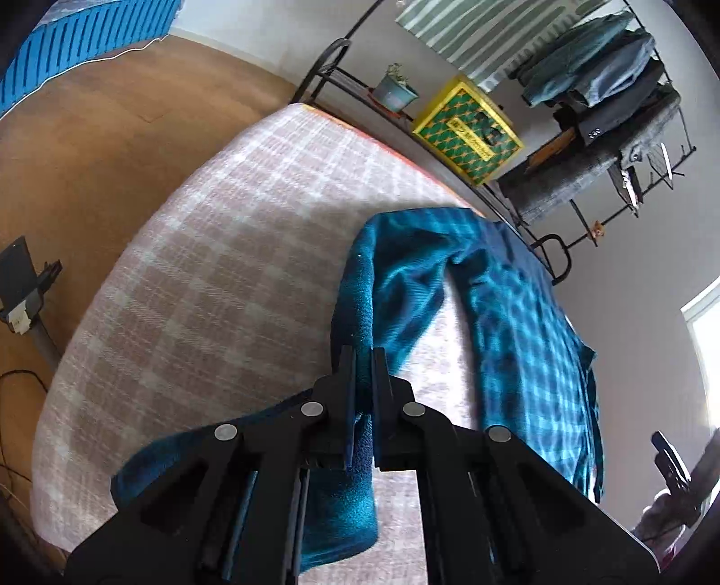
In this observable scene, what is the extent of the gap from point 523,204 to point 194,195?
101.8cm

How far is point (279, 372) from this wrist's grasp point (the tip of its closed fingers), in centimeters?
6.8

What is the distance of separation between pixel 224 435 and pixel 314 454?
0.084 ft

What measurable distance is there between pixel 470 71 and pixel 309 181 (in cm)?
81.8

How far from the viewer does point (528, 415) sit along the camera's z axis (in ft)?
0.912

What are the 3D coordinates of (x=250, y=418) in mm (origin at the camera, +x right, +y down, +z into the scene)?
(-64, 75, 140)

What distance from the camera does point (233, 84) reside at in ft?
2.590

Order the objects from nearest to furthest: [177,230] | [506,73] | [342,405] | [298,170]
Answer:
[342,405] → [177,230] → [298,170] → [506,73]

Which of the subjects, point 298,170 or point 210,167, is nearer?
point 210,167

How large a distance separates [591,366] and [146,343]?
0.875m

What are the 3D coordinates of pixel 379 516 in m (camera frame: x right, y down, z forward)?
(0.013, 0.157, 0.144)

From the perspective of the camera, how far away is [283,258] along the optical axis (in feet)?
0.703

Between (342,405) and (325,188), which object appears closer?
(342,405)

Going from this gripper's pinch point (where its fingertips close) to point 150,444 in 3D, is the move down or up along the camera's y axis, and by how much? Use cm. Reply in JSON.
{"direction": "down", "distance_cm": 5.0}

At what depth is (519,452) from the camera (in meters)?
0.055

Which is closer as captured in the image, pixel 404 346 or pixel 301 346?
pixel 301 346

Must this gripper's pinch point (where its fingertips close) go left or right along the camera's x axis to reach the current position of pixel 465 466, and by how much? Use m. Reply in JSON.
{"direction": "right", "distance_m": 0.026}

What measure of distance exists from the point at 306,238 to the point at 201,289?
10.3 centimetres

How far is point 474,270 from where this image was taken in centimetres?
33.7

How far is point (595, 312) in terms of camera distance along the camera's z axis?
120.1cm

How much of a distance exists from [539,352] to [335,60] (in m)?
1.150

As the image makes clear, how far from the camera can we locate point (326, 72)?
2.551ft

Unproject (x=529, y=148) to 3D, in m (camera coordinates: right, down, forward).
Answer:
(0.843, -0.701, 1.057)

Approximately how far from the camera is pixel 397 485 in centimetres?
16.4

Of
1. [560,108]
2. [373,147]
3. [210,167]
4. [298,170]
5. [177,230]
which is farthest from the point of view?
[560,108]

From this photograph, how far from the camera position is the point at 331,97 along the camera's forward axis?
3.484ft

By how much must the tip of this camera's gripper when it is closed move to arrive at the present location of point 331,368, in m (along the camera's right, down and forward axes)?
(-0.020, 0.021, 0.057)
